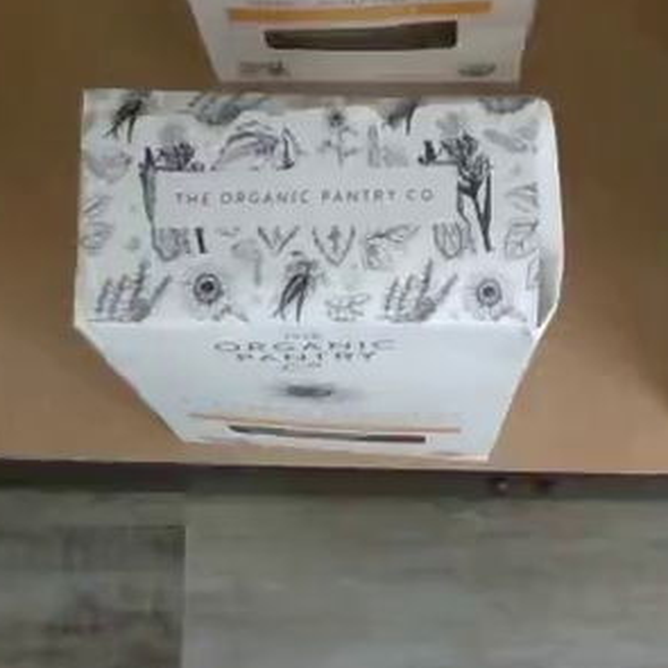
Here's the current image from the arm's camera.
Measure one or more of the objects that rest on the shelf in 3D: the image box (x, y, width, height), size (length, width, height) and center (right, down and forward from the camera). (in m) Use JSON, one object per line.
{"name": "white patterned cracker box", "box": [77, 91, 487, 366], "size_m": [0.121, 0.065, 0.194], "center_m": [-0.002, -0.005, 0.439]}

